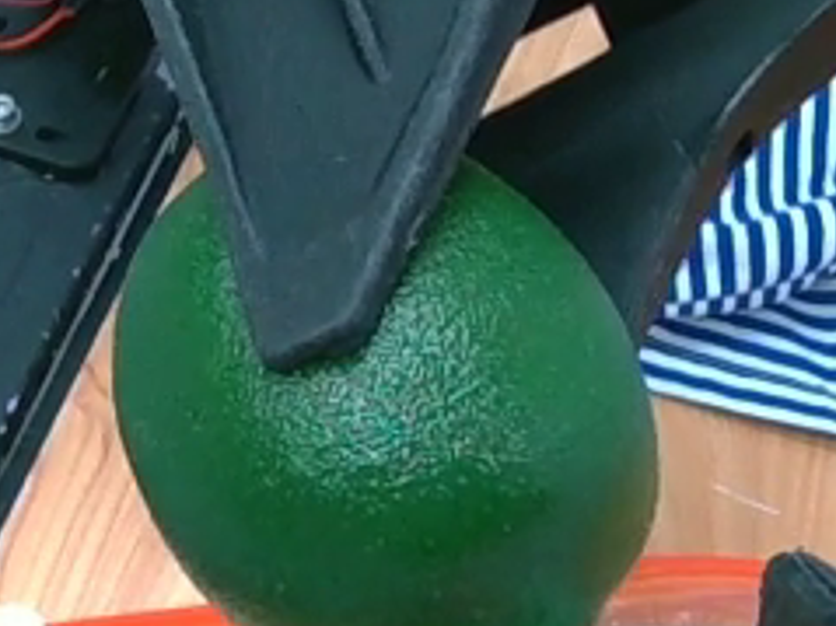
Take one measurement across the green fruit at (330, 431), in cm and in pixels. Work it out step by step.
Real span: about 6.6 cm
Edge pixels: (120, 431), (652, 431)
Span in pixels = 652 - 120 = 532 px
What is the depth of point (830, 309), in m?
0.457
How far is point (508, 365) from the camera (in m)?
0.155
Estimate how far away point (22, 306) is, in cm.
43.5
